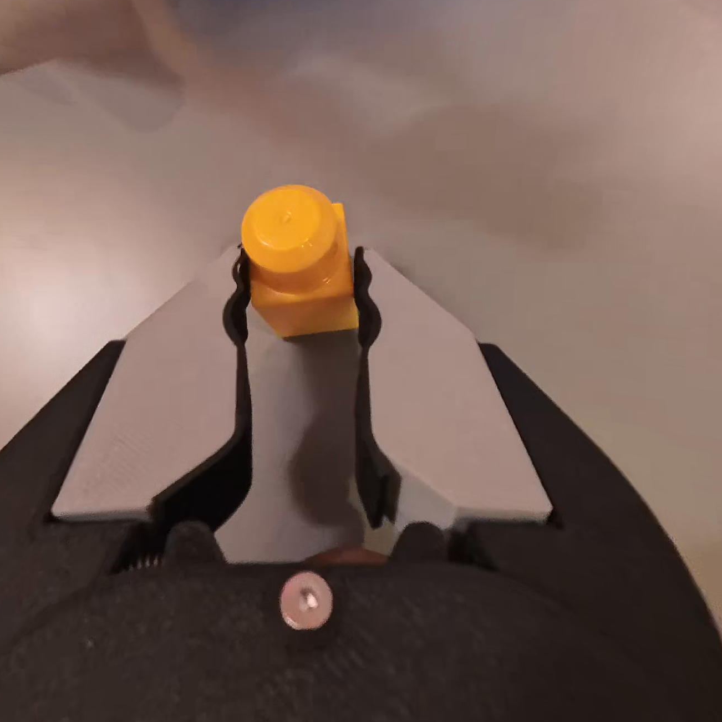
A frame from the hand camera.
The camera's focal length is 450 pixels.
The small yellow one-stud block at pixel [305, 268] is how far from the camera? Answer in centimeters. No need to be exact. 12
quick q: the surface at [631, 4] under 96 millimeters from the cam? No.
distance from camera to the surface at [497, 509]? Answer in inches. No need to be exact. 3
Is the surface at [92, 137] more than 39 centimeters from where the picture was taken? No.
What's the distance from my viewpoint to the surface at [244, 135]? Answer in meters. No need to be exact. 0.18
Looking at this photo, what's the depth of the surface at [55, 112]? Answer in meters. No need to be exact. 0.18
